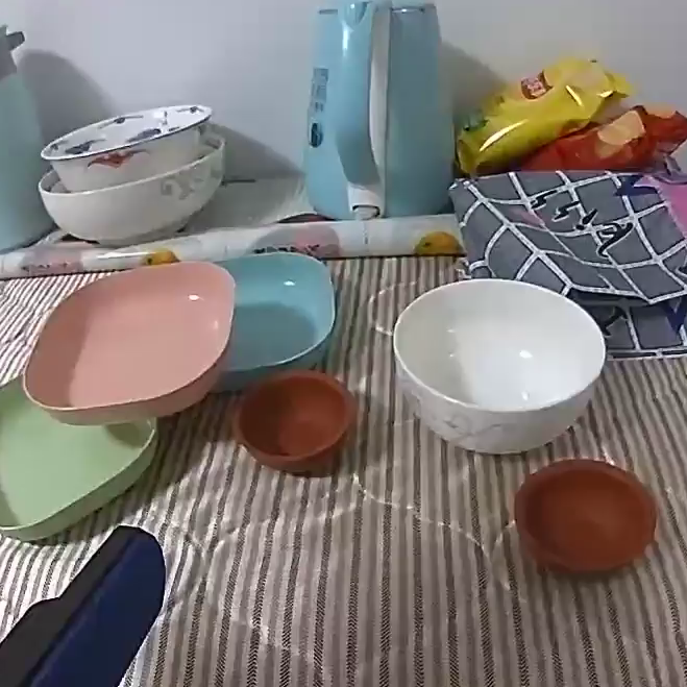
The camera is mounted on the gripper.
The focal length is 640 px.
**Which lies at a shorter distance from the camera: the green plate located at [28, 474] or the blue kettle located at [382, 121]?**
the green plate

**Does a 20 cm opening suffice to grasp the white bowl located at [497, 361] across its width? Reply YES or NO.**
YES

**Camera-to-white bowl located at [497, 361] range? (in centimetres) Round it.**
41 cm

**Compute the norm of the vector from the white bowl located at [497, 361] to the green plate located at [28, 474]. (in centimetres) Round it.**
32 cm

